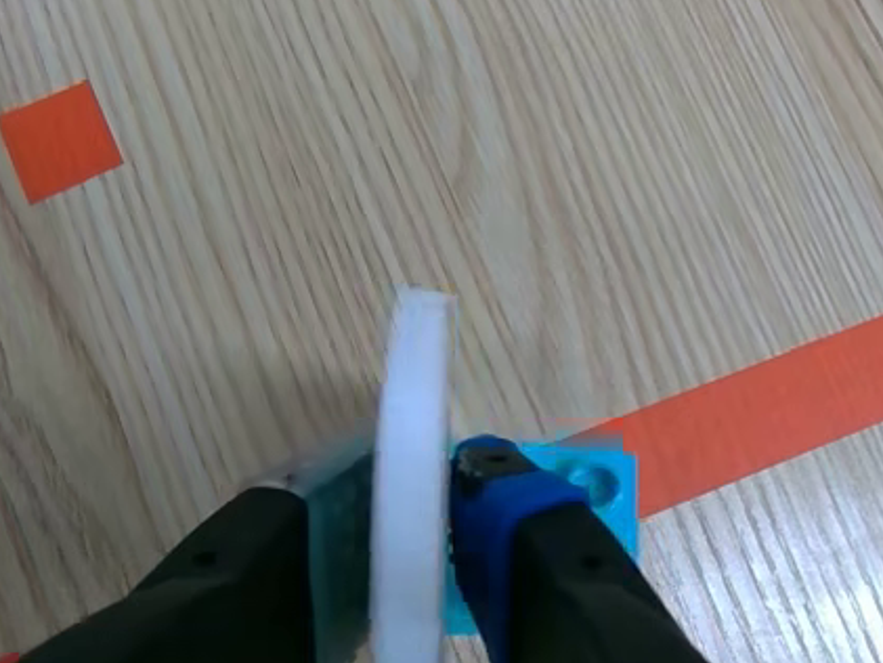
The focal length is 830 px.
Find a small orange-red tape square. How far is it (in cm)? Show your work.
Position in the image: (57, 135)
Edges: (12, 160), (105, 121)
Size in the image = √((105 − 12)² + (160 − 121)²) = 101 px
Physical size ≈ 2.1 cm
Depth = focal length × physical size / size in the image = 830 × 2.1 / 101 = 17.3 cm
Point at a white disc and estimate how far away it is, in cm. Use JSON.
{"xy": [412, 462], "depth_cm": 9.3}
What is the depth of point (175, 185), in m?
0.178
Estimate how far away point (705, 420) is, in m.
0.180
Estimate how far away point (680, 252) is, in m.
0.185
